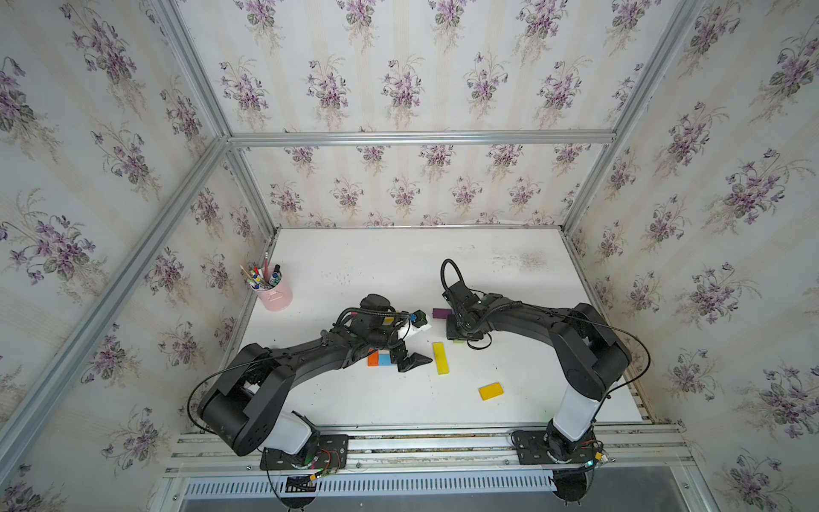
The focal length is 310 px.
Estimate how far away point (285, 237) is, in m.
1.229
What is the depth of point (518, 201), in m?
1.215
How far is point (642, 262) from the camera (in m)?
0.912
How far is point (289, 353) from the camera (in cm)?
51.1
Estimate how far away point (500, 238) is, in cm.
123.7
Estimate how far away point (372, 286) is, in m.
1.082
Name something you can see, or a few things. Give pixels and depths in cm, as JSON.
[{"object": "yellow-orange block", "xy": [491, 391], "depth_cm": 83.9}, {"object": "yellow long block", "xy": [442, 363], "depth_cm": 88.4}, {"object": "pink pen cup", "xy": [278, 298], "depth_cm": 94.8}]
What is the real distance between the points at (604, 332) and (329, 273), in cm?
84.8
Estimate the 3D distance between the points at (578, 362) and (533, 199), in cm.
85.3
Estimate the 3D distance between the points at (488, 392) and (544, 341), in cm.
36.1
